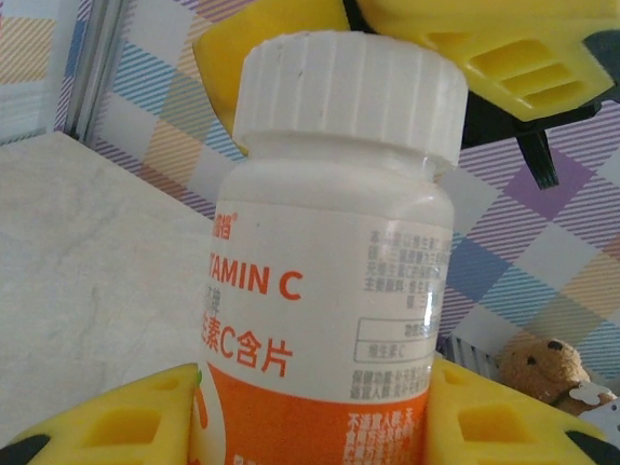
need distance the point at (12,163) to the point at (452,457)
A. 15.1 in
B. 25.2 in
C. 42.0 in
B. 25.2 in

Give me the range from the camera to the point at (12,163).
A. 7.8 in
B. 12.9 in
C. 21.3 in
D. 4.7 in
C. 21.3 in

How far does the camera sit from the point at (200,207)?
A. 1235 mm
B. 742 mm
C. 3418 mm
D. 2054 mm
B. 742 mm

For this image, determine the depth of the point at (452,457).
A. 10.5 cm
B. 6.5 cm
B. 6.5 cm

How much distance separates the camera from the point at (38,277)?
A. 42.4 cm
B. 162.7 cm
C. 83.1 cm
A. 42.4 cm

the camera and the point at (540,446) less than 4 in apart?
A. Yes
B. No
A. Yes

